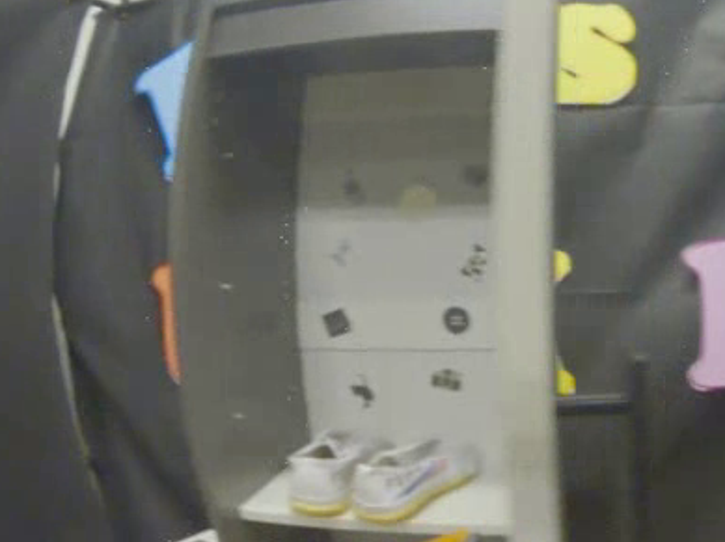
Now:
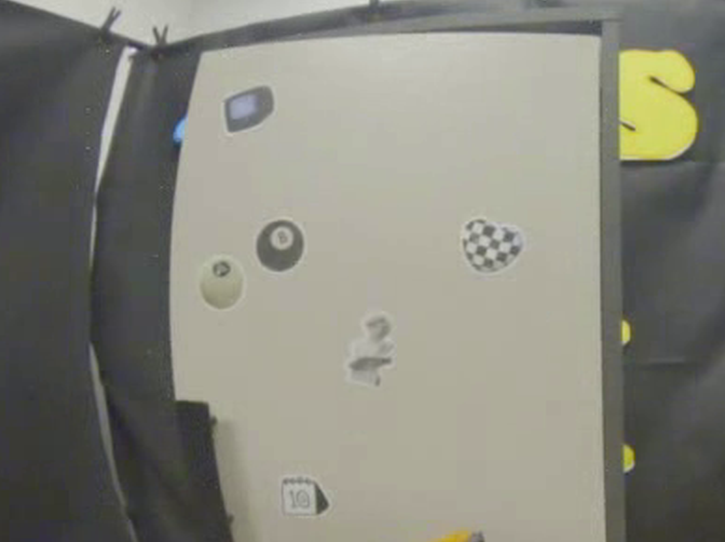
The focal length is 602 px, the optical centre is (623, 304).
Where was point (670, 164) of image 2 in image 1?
[608, 108]
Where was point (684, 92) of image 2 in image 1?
[625, 42]
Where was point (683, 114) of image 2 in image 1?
[622, 62]
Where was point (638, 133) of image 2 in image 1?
[579, 79]
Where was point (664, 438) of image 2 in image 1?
[600, 365]
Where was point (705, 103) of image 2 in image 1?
[644, 52]
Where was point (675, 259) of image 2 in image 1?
[612, 197]
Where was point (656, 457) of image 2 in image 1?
[593, 383]
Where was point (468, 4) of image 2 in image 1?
out of view
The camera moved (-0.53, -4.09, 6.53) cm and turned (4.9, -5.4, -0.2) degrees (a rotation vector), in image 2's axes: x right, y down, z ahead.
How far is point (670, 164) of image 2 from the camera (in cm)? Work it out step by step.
Match in image 1: (608, 108)
Lens distortion: too large to triangulate
Depth ≈ 96.3 cm
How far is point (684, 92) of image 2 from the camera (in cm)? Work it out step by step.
Match in image 1: (625, 42)
Lens distortion: too large to triangulate
Depth ≈ 97.2 cm
